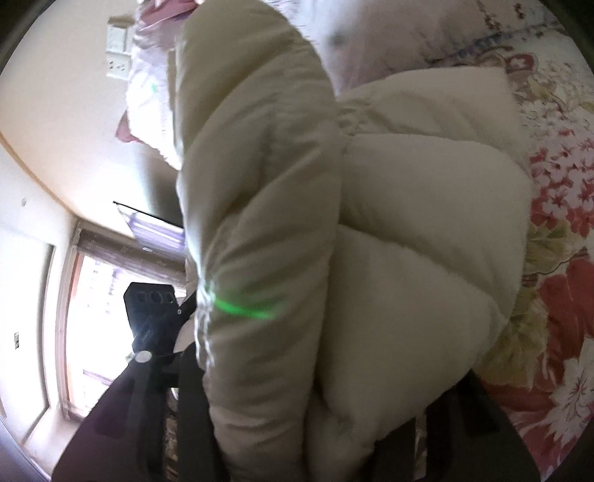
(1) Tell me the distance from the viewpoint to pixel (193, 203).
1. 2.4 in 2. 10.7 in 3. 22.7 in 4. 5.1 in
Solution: 1
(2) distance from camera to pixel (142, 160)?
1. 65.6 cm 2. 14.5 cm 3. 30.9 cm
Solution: 1
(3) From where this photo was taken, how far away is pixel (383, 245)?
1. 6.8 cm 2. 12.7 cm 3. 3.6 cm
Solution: 1
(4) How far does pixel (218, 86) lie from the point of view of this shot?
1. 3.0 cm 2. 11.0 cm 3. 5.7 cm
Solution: 3
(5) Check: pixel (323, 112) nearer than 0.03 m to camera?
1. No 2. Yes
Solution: 1
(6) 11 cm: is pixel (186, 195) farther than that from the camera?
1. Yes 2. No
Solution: 2
